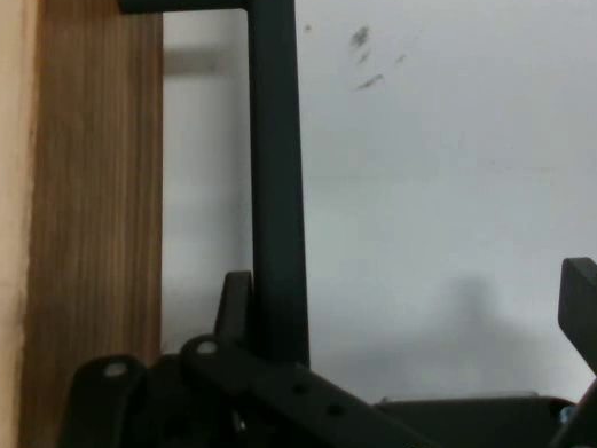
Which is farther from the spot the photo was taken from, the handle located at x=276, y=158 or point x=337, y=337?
The farther one is point x=337, y=337.
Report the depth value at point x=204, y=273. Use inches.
Around 9.8 inches.
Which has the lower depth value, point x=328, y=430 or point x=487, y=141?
It looks like point x=328, y=430 is nearer.
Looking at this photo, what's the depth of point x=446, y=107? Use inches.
Somewhere near 10.3 inches.
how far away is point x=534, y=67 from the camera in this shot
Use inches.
10.4 inches, roughly.
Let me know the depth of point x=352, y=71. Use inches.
It's about 10.6 inches away.
